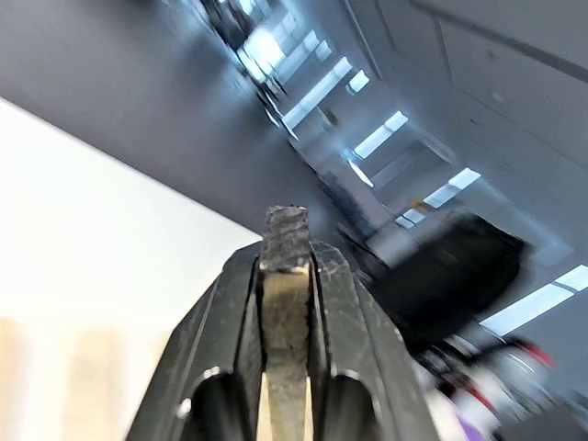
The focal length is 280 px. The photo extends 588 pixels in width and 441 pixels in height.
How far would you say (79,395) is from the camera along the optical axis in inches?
7.83

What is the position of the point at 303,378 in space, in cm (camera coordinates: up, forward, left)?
(-4.0, 7.7, -0.2)

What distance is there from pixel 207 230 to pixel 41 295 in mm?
253

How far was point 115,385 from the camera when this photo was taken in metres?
0.224

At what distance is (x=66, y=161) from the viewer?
0.327 metres

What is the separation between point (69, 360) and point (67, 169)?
0.733ft

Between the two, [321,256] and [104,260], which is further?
[104,260]

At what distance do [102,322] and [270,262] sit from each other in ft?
0.841

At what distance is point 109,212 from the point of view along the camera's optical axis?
330 millimetres

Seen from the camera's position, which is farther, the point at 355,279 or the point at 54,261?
the point at 54,261

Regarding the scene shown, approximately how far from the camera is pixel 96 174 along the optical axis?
13.77 inches

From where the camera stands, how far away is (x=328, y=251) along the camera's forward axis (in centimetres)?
7.5

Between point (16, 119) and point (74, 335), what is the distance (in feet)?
0.851

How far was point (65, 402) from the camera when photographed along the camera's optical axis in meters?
0.189

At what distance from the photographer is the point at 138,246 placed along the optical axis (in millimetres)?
334

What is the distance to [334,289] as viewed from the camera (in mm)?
64

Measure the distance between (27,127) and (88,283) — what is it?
0.674 ft

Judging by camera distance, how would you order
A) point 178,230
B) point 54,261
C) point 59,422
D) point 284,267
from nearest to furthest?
1. point 284,267
2. point 59,422
3. point 54,261
4. point 178,230

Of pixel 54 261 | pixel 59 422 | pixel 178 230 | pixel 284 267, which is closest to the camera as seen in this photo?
pixel 284 267

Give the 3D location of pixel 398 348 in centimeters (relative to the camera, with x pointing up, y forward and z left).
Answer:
(-2.3, 5.6, -2.1)

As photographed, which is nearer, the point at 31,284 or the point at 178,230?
the point at 31,284

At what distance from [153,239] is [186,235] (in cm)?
5.6

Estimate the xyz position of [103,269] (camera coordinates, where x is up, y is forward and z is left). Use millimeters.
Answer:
(-35, 281, 193)
